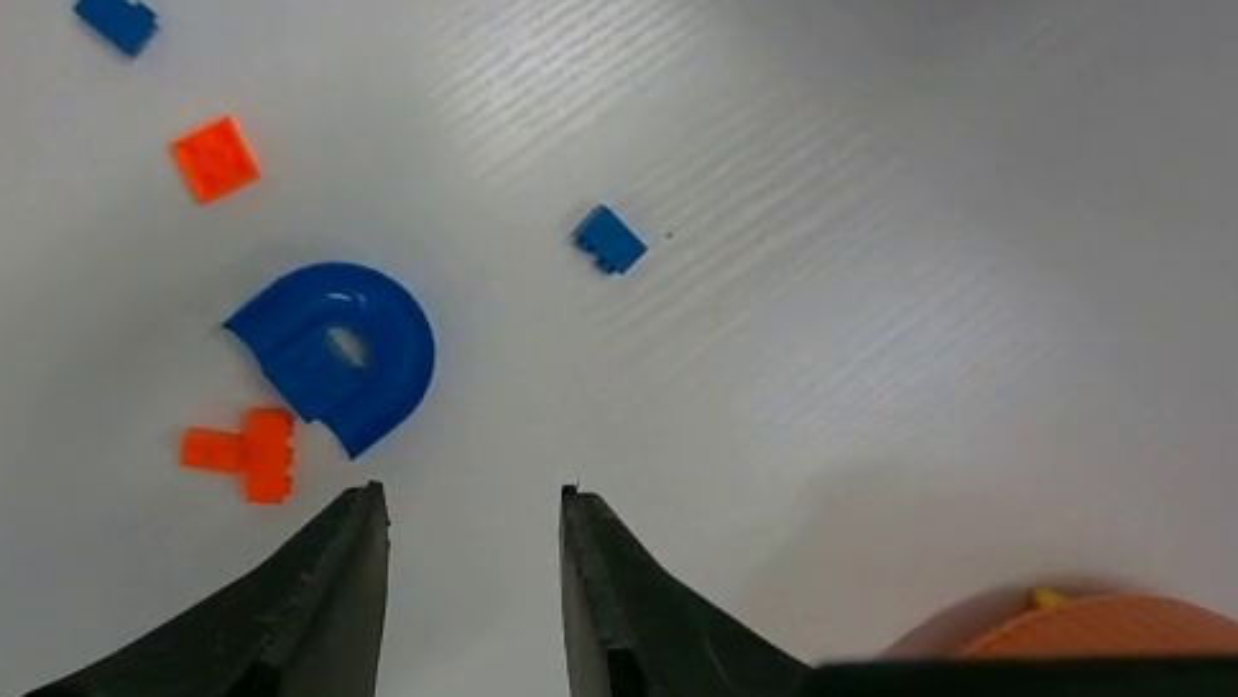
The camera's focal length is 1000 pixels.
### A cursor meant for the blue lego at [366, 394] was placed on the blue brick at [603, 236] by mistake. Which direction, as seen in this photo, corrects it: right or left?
left

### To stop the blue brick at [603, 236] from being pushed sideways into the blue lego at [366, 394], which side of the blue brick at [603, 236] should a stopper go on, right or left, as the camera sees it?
left

